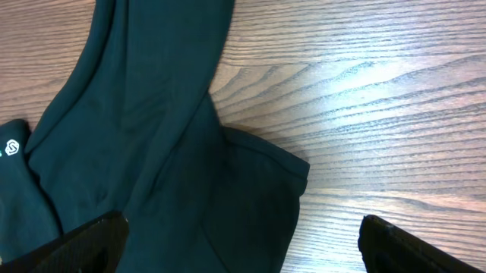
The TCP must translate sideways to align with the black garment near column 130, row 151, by 11.4 centimeters to the left.
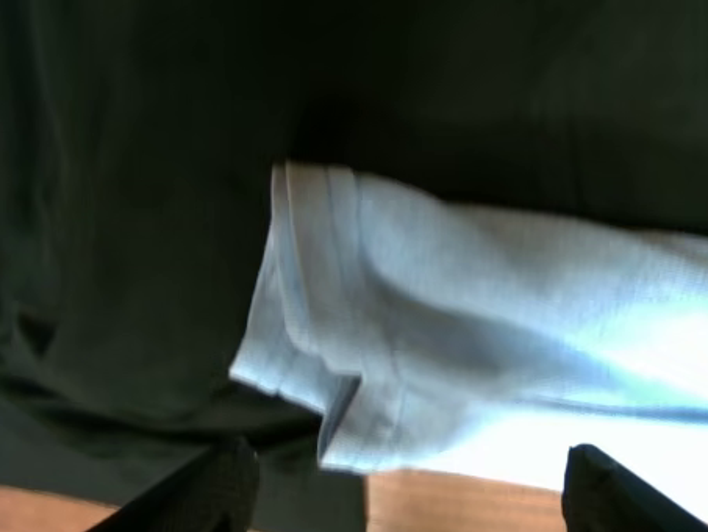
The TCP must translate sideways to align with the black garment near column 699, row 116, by 7.3 centimeters to the right.
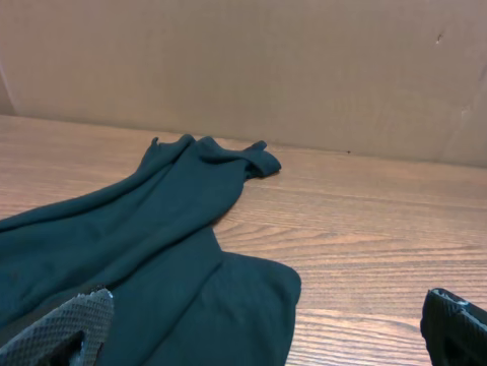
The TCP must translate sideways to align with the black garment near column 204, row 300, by 5.5 centimeters to the left.
